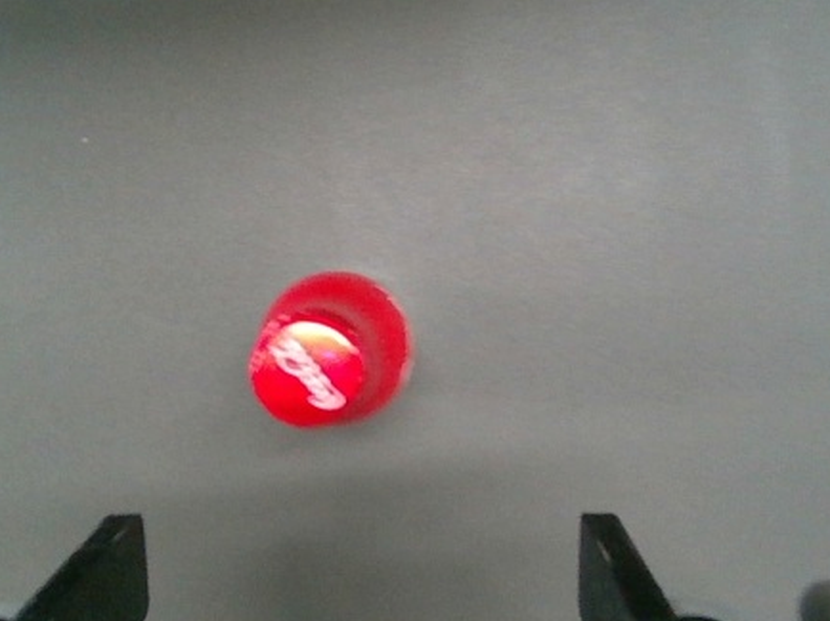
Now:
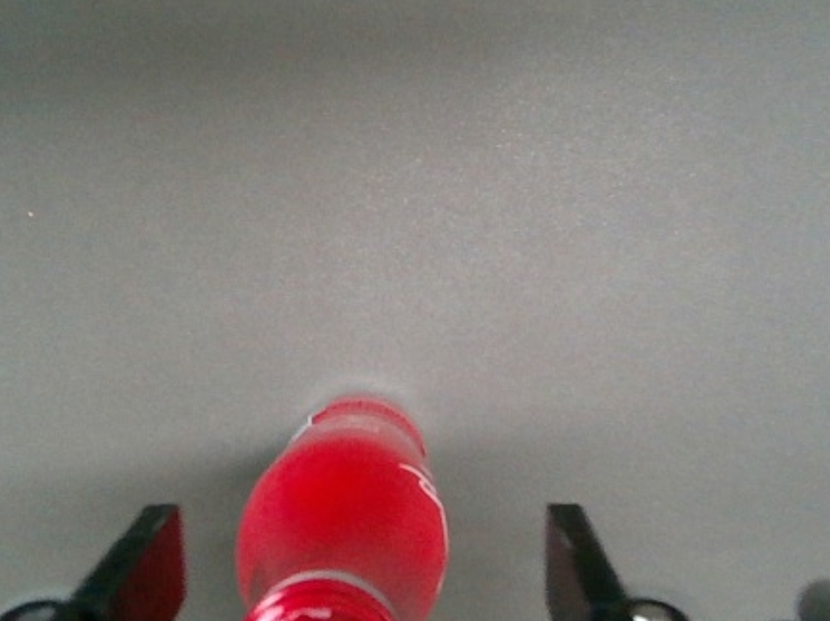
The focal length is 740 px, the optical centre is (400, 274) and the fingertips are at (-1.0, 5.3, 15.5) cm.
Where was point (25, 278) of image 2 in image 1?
[80, 192]
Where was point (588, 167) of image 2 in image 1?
[539, 93]
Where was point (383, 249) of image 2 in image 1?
[372, 162]
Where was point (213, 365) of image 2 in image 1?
[231, 259]
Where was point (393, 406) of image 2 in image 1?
[378, 285]
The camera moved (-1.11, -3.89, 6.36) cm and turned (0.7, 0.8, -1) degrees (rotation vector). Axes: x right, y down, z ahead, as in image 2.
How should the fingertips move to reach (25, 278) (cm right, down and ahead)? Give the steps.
Same point in image 1: (80, 192)
Lens distortion: small
With the camera's turn undone = (80, 192) rotated by (-0.7, -0.8, 1) degrees = (70, 195)
Parallax in y = 195 − 278 = -83 px
Pixels from centre = 195 − 274 = -79 px
Depth = (focal length × move down − pixels from centre × move ahead) / parallax = (740 × (-3.89) − (-79) × 6.36) / (-83) = (-2878.6 − (-502.44)) / (-83) = -2376.16 / (-83) = 28.6 cm
Right of the camera ≈ -14.6 cm
Down from the camera ≈ 0.1 cm
From the fingertips = (right, down, depth) − fingertips = (-14.6, 0.1, 28.6) − (-1.0, 5.3, 15.5) = (-13.6, -5.2, 13.1) cm
Would closing now pinch that exact spot? no
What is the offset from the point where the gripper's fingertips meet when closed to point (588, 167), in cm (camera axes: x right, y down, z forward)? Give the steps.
Same point in image 1: (539, 93)
Lens distortion: small
With the camera's turn undone = (539, 93) rotated by (-0.7, -0.8, 1) degrees = (531, 105)
Parallax in y = 105 − 167 = -62 px
Pixels from centre = 105 − 274 = -169 px
Depth = (focal length × move down − pixels from centre × move ahead) / parallax = (740 × (-3.89) − (-169) × 6.36) / (-62) = (-2878.6 − (-1074.84)) / (-62) = -1803.76 / (-62) = 29.1 cm
Right of the camera = (x − centre x) × depth / focal length = (588 − 400) × 29.1 / 740 = 7.4 cm
Down from the camera = (y − centre y) × depth / focal length = (167 − 274) × 29.1 / 740 = -4.2 cm
From the fingertips = (right, down, depth) − fingertips = (7.4, -4.2, 29.1) − (-1.0, 5.3, 15.5) = (8.4, -9.5, 13.6) cm
Would closing now pinch that exact spot? no
